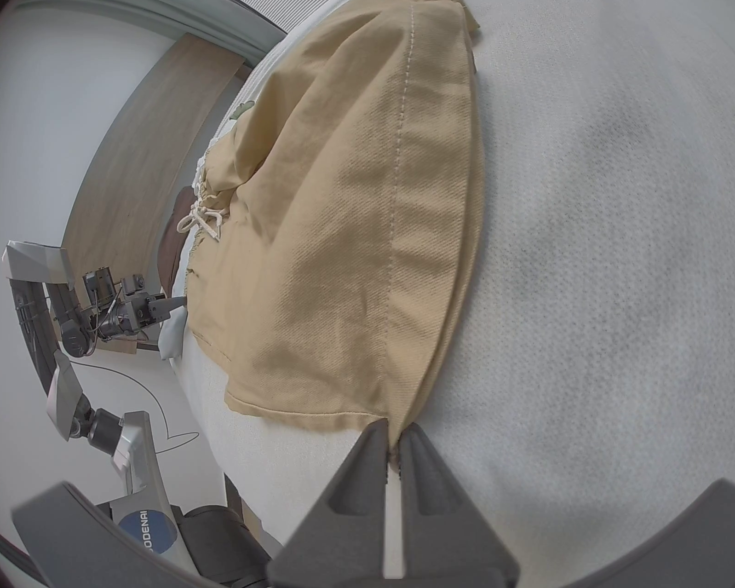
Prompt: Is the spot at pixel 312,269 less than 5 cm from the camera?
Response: No

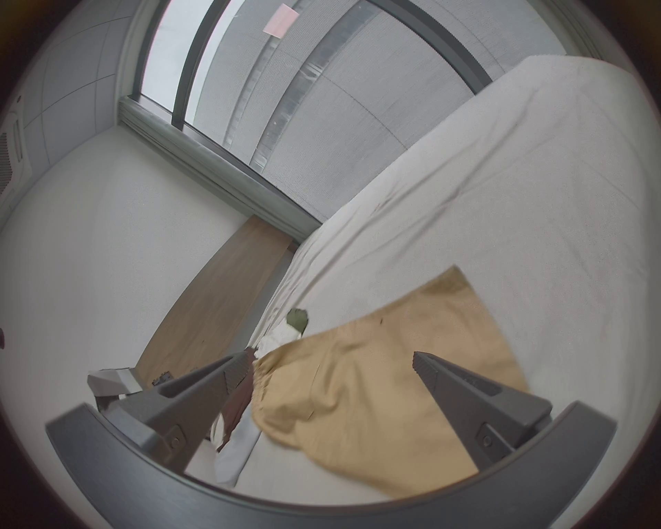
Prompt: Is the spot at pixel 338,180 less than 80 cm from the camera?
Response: No

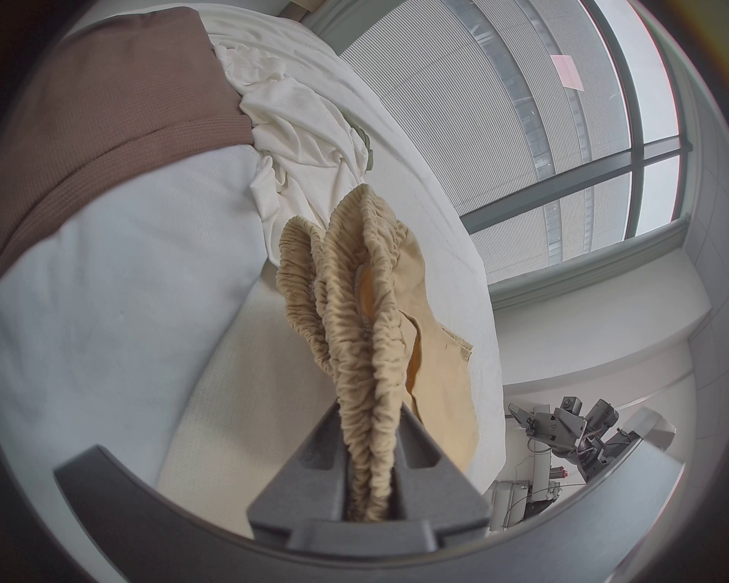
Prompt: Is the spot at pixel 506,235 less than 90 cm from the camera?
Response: No

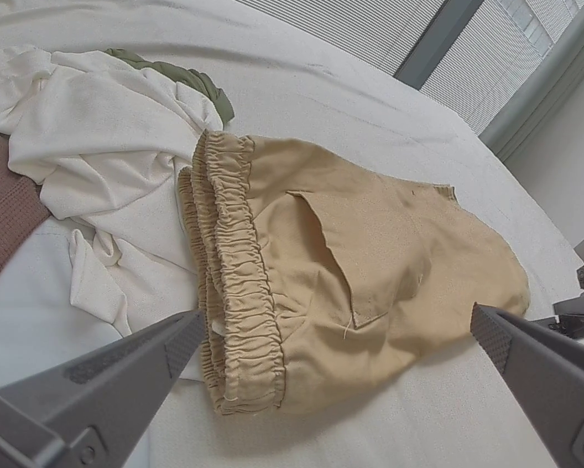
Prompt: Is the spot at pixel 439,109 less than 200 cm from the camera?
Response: Yes

